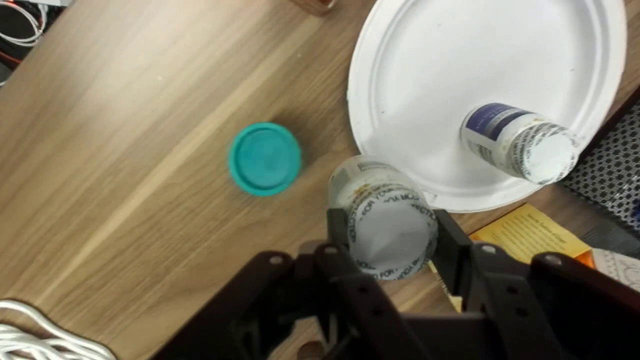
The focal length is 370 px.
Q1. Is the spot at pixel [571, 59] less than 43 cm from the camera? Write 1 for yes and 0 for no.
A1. 1

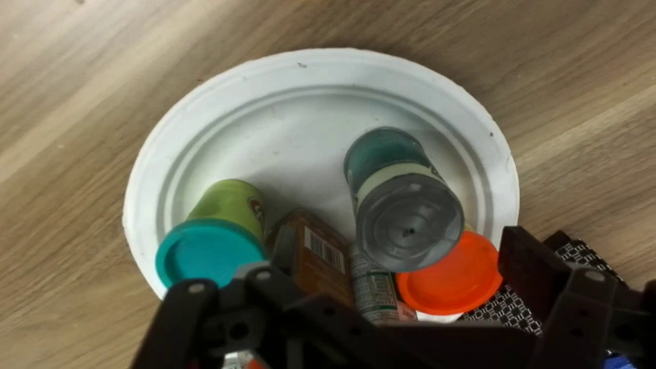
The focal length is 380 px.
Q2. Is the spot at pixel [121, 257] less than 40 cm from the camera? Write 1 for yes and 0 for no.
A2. 1

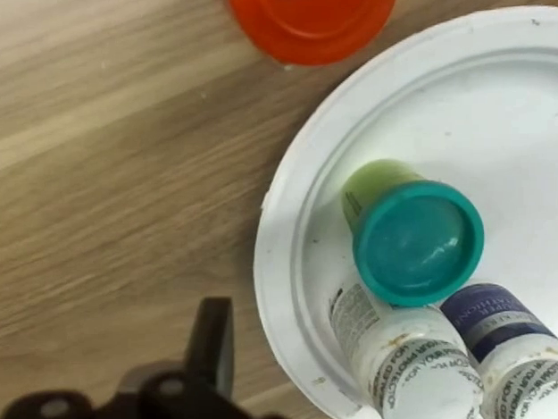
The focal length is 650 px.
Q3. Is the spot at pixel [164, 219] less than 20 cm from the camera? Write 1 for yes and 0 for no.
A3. 0

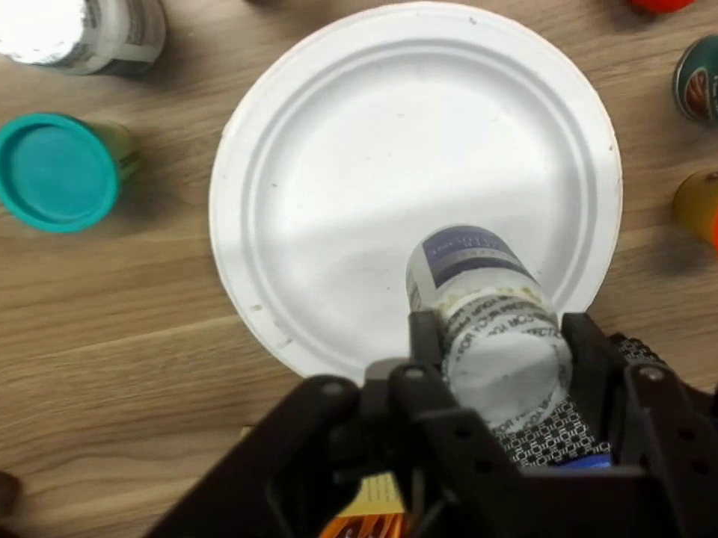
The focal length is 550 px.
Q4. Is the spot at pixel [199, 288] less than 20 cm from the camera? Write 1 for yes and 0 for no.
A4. 0

